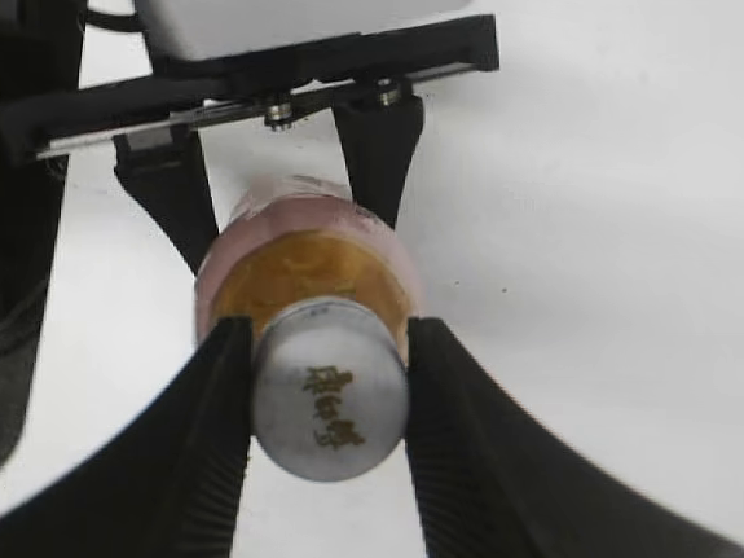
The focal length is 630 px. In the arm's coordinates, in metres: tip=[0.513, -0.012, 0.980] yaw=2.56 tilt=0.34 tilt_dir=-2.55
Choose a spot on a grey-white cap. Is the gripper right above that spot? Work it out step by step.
Grey-white cap: at (330, 400)
Where the gripper would land: (332, 368)
Error right in the image ≈ -0.002 m
Error up in the image ≈ 0.000 m
Image right, in the arm's axes = (cos(yaw), sin(yaw)) = (cos(2.56), sin(2.56)) = (-0.836, 0.549)
Image up, in the arm's axes = (-sin(yaw), cos(yaw)) = (-0.549, -0.836)
Move = error right × image right + error up × image up = -0.002 × (-0.836, 0.549) + 0.000 × (-0.549, -0.836) = (0.002, -0.001) m
New position = tip + move = (0.513, -0.012) + (0.002, -0.001) = (0.515, -0.013) m
Length of the move = √(0.002² + (-0.001)²) = 0.002 m
Lined up (within 0.02 m)? 0.002 < 0.02, so yes
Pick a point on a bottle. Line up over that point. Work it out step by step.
Bottle: at (307, 264)
Where the gripper would land: (332, 368)
Error right in the image ≈ -0.002 m
Error up in the image ≈ 0.017 m
Image right, in the arm's axes = (cos(yaw), sin(yaw)) = (cos(2.56), sin(2.56)) = (-0.836, 0.549)
Image up, in the arm's axes = (-sin(yaw), cos(yaw)) = (-0.549, -0.836)
Move = error right × image right + error up × image up = -0.002 × (-0.836, 0.549) + 0.017 × (-0.549, -0.836) = (-0.008, -0.015) m
New position = tip + move = (0.513, -0.012) + (-0.008, -0.015) = (0.505, -0.027) m
Length of the move = √((-0.008)² + (-0.015)²) = 0.017 m
Lined up before the move (within 0.02 m)? 0.017 < 0.02, so yes
